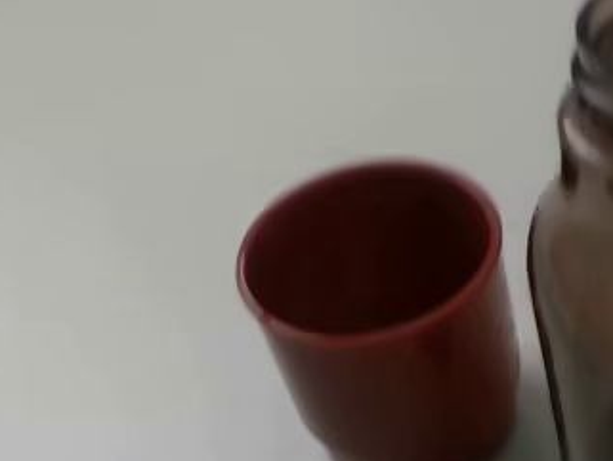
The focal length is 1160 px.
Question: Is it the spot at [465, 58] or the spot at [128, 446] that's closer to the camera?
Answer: spot at [128, 446]

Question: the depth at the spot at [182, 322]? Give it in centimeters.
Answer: 45.7

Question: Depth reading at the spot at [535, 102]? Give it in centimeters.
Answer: 51.2

